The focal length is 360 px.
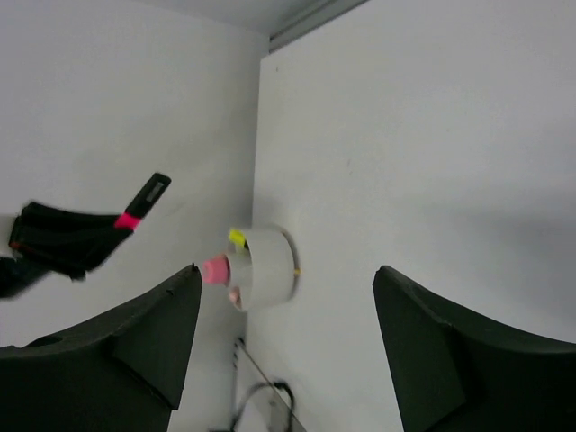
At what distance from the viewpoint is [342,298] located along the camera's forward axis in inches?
21.02

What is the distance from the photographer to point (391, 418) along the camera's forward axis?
1.458 feet

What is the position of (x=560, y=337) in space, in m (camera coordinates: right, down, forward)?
(0.213, 0.094, 0.281)

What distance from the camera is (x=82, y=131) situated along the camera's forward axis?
2.347 feet

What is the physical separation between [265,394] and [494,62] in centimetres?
73.5

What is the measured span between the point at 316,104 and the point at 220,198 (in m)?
0.388

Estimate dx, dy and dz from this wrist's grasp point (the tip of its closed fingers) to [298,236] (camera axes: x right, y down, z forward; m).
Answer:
(0.010, 0.007, 0.498)

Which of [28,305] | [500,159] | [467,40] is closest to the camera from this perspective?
[500,159]

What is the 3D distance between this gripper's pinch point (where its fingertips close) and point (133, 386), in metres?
0.076

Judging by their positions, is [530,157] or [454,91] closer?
[530,157]

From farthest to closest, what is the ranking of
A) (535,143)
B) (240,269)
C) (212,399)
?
(212,399) → (240,269) → (535,143)

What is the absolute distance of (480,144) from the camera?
1.110ft

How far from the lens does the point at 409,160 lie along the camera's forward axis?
0.417 metres

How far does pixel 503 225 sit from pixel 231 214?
0.678m

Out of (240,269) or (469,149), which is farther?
(240,269)

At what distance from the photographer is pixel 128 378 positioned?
0.081 metres

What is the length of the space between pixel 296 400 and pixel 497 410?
67.2 cm

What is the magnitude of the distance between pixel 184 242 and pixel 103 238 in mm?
404

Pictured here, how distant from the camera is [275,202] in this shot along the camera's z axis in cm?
72.5

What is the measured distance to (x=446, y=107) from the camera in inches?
14.54

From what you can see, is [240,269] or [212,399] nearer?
[240,269]

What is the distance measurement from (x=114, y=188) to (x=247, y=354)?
1.624 feet

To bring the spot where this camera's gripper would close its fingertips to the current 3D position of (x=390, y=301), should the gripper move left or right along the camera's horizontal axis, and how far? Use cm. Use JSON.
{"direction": "right", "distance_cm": 3.7}

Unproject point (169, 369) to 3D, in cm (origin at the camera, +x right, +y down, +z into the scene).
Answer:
(-3.8, 4.6, 10.8)

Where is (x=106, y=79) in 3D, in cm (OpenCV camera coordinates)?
(-38.6, -28.9, 72.0)

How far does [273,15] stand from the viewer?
722mm

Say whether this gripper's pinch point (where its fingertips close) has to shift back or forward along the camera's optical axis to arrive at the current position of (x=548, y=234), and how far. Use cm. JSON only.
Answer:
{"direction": "forward", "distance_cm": 13.8}
